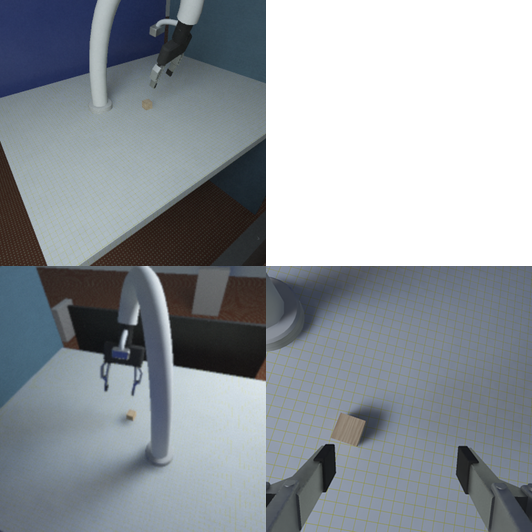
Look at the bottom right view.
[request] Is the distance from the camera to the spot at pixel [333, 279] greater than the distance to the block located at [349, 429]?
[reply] yes
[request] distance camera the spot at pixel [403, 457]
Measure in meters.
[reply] 0.25m
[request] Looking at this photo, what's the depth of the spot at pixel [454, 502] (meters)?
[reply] 0.25m
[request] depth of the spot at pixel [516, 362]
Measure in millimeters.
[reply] 300mm
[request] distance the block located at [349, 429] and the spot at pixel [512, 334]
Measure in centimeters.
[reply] 26cm
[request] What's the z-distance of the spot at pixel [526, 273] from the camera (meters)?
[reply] 0.34m
